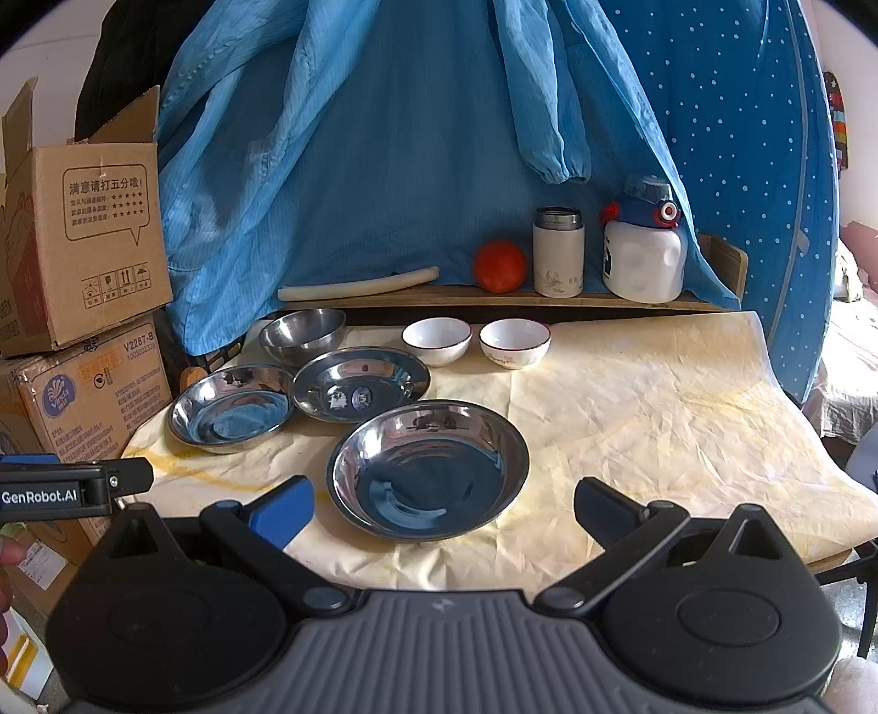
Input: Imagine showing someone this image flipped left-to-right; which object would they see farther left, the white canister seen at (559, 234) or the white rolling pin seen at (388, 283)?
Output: the white canister
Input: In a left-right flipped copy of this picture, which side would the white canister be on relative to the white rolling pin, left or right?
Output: left
